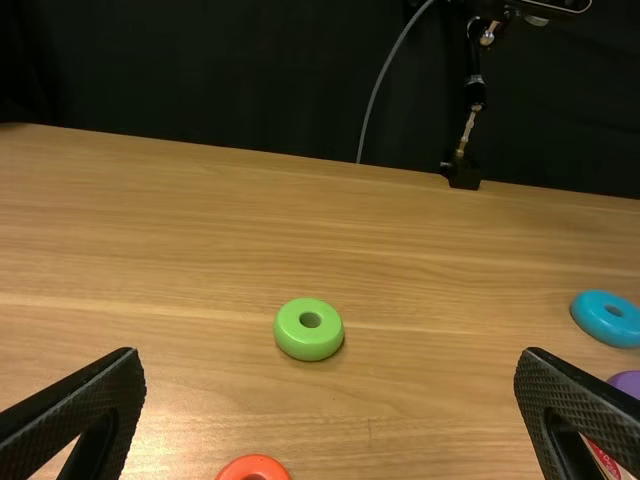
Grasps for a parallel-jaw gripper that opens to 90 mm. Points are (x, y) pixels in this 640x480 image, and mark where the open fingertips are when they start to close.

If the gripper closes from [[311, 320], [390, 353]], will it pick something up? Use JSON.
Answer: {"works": false, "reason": "finger_hits_object"}

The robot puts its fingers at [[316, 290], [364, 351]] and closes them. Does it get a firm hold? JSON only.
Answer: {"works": false, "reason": "slips"}

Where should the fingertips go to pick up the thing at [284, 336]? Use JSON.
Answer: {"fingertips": [[259, 327], [355, 344]]}

